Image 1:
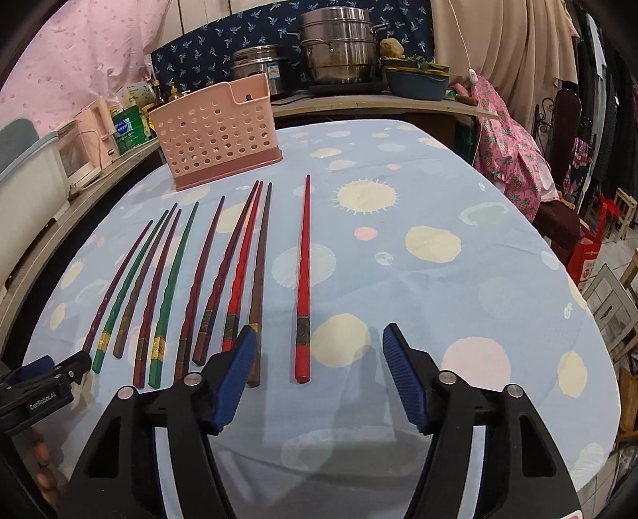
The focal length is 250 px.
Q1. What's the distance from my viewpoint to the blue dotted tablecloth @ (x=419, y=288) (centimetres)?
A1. 15.6 cm.

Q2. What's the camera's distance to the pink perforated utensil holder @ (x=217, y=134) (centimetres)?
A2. 29.8 cm.

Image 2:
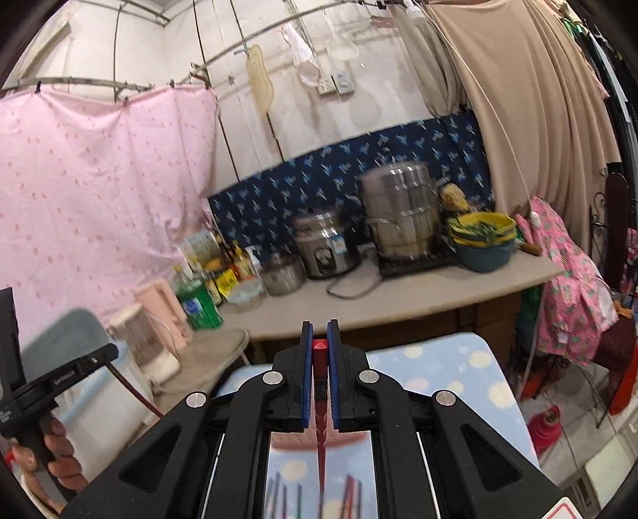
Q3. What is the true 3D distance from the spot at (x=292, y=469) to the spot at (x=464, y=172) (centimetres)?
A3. 117.5 cm.

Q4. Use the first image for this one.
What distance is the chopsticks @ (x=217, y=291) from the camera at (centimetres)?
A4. 17.4 cm.

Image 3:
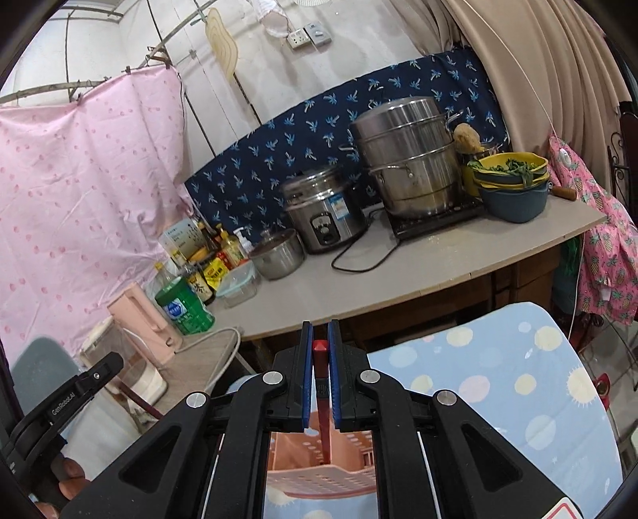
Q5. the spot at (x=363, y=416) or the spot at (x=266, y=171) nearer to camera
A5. The spot at (x=363, y=416).

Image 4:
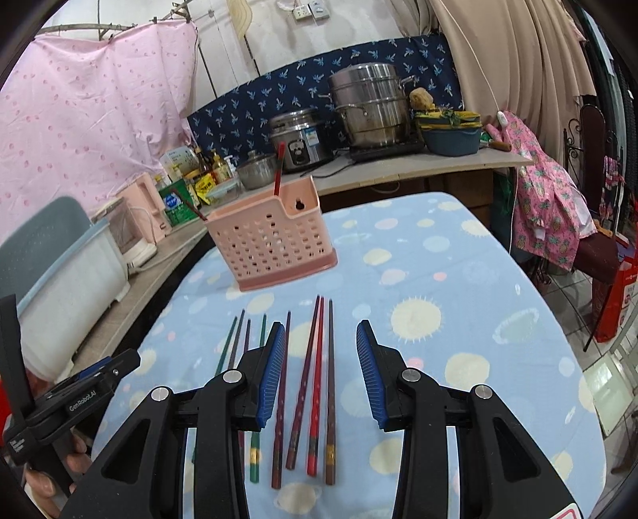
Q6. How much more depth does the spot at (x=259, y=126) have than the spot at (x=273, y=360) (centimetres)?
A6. 102.3 cm.

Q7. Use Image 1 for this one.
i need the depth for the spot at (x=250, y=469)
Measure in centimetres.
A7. 9.0 cm.

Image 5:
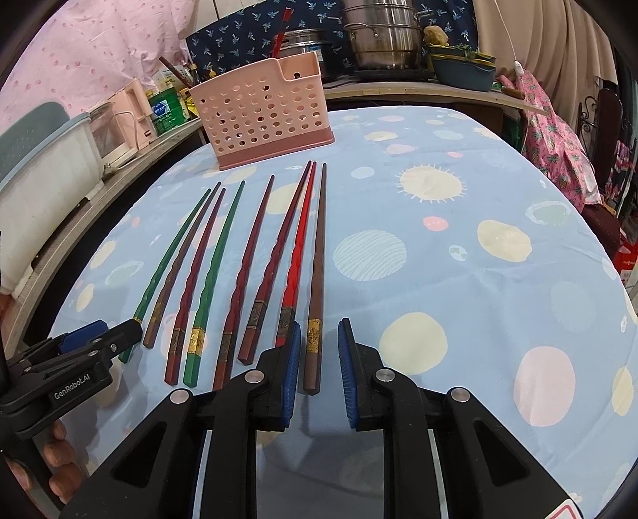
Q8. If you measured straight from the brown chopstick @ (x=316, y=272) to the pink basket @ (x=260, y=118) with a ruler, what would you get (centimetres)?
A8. 26.5 cm.

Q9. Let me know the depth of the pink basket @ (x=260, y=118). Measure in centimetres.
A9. 29.5 cm.

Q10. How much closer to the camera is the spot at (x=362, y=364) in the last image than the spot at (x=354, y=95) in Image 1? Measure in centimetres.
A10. 62.1 cm.

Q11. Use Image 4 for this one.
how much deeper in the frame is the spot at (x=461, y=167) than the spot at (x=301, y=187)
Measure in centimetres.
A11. 20.1 cm.

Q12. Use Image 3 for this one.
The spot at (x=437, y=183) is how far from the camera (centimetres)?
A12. 56.6 cm.

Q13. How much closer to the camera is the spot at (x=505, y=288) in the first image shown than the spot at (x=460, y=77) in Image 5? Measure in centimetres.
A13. 35.5 cm.

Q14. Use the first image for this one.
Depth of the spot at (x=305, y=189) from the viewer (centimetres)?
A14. 26.8 cm.

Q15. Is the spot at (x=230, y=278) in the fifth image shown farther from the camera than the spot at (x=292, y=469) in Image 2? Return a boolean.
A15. False

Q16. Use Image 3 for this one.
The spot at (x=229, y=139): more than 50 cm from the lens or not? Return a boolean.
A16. True

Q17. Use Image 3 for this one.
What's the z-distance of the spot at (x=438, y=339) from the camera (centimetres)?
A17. 38.2 cm.

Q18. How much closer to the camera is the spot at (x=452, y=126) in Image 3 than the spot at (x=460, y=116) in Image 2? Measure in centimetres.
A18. 14.9 cm.

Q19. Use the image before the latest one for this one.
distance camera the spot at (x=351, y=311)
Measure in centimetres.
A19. 31.8 cm.

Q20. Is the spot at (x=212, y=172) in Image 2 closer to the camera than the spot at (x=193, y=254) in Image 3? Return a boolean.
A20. False

